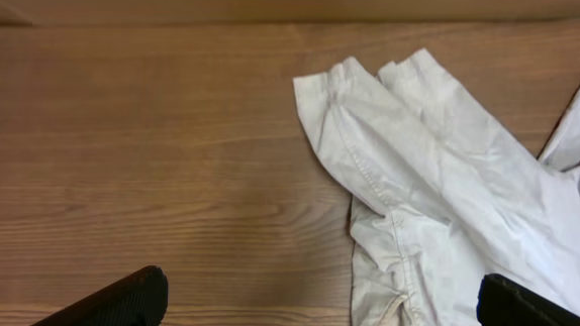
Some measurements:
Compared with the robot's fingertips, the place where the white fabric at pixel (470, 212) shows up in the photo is higher.
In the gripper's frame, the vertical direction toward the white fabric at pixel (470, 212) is down.
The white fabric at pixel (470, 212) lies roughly 13.3 inches from the fingertips.
